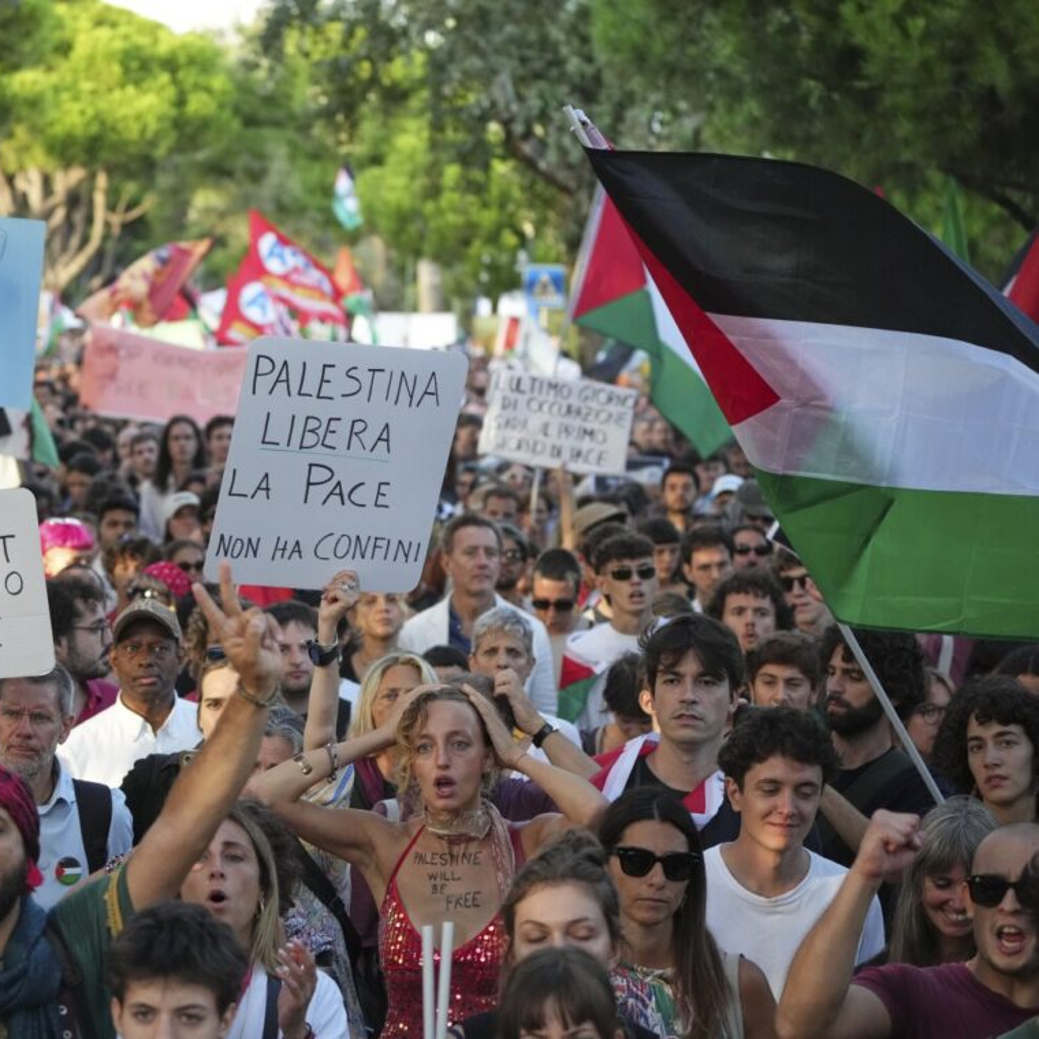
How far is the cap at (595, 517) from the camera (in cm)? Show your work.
Edge pixels: (570, 529), (626, 509)
Physical size ≈ 24.6 cm
Size in the image = √((626 - 570)² + (529 - 509)²) = 59 px
Focal length ≈ 4320 px
Distance = focal length × physical size / size in the image = 4320 × 24.6 / 59 = 1801.2 cm
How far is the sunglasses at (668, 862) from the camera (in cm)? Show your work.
Edge pixels: (609, 854), (703, 864)
Physical size ≈ 15.3 cm
Size in the image = √((703 - 609)² + (864 - 854)²) = 95 px
Distance = focal length × physical size / size in the image = 4320 × 15.3 / 95 = 695.7 cm
